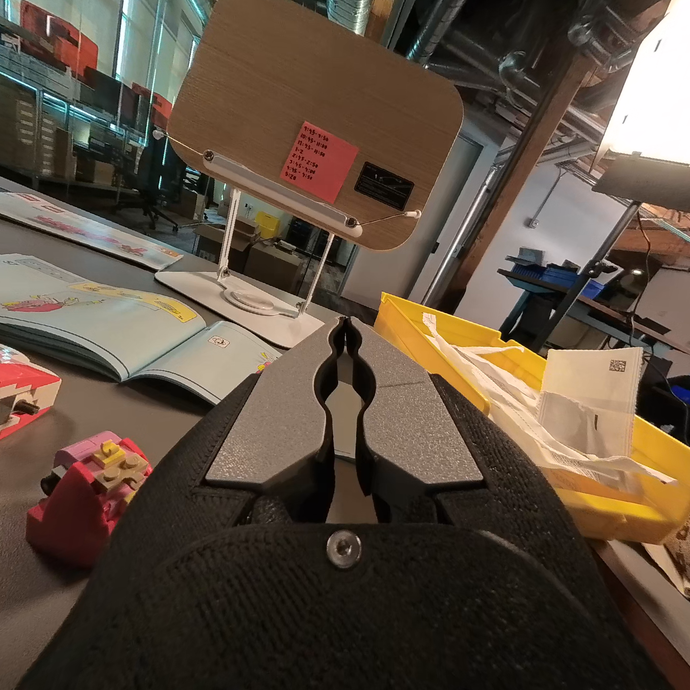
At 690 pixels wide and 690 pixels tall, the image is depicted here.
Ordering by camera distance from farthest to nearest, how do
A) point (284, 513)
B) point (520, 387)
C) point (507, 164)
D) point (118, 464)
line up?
point (507, 164), point (520, 387), point (118, 464), point (284, 513)

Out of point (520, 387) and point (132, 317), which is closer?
point (132, 317)

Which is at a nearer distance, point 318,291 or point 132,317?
point 132,317

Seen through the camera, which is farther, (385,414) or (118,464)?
(118,464)

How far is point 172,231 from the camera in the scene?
11.951ft

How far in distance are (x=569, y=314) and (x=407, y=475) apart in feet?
7.545

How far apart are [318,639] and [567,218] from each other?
611.5 centimetres

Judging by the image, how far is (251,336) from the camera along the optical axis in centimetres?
31.8

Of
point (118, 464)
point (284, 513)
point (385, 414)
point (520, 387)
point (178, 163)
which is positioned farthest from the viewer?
point (178, 163)

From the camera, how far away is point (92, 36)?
3535mm

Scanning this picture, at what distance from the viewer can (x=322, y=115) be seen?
1.228ft

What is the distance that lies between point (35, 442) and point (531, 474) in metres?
0.217

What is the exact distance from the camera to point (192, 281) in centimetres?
42.5

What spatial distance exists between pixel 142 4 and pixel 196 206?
252.8 cm

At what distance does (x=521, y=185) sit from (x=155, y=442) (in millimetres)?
3216

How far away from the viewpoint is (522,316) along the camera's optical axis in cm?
250.1

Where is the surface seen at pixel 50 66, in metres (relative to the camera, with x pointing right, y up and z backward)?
(-2.483, 2.342, -2.487)

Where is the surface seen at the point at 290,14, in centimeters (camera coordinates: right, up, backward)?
(-6.9, 40.9, -36.5)

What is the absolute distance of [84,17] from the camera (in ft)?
11.068

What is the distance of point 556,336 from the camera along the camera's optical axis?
3087 mm

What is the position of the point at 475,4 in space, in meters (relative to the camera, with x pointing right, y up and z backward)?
(1.149, 2.996, -2.583)

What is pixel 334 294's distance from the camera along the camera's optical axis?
4.219 metres

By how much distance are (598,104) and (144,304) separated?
12.754 feet
